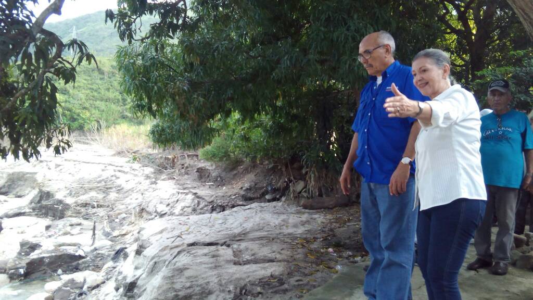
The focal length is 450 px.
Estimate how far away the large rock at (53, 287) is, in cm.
779.3
